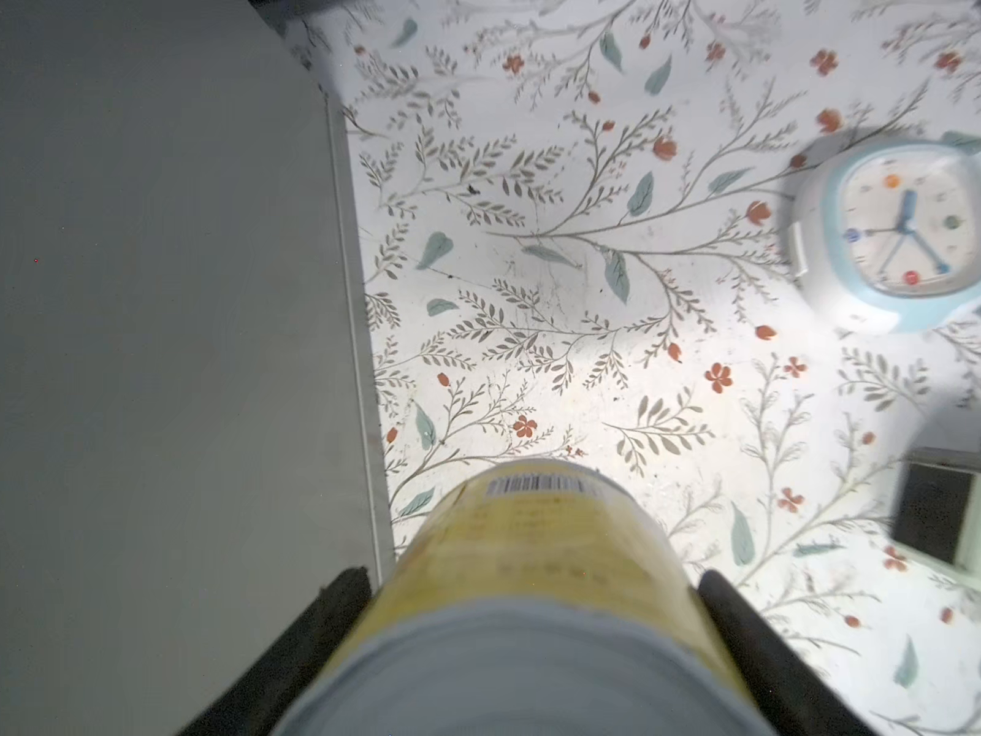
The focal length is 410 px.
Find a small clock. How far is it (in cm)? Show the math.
Pixel: (895, 243)
Edge pixels: (886, 141), (903, 331)
Apparent size = √((903 - 886)² + (331 - 141)²) = 191 px
Real size ≈ 9.9 cm
Depth = focal length · real size / apparent size = 410 · 9.9 / 191 = 21.3 cm
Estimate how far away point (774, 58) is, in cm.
28.3
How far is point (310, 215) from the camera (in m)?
0.257
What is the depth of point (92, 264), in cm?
13.0
